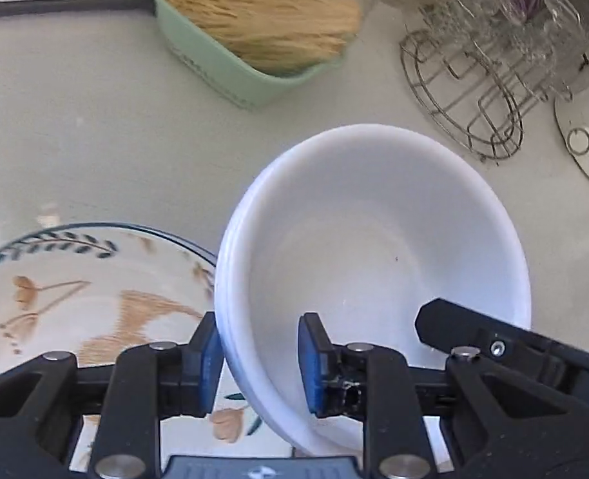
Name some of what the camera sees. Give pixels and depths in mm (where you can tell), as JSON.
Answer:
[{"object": "floral patterned plate", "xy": [53, 311], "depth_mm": 223}, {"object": "wire glass holder", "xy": [491, 66]}]

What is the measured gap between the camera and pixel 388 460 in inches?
2.53

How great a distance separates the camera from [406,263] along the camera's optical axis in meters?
0.206

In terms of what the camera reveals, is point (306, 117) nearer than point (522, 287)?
No

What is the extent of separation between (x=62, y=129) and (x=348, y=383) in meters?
0.269

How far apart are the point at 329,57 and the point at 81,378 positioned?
0.919 ft

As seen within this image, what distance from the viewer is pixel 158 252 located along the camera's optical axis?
0.238 metres

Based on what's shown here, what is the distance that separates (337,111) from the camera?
15.57 inches

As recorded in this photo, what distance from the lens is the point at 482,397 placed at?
83 mm

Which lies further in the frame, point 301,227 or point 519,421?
point 301,227

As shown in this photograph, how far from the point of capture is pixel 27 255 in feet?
0.693

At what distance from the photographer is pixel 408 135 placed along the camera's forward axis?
0.172 m

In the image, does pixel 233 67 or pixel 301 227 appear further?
pixel 233 67

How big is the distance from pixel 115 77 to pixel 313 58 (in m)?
0.144

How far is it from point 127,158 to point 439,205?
20.8 centimetres

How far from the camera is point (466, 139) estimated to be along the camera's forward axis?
17.95 inches

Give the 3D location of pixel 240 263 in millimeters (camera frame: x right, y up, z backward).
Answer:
(-15, -7, -138)

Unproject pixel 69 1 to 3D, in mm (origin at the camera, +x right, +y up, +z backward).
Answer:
(-175, 186, -315)
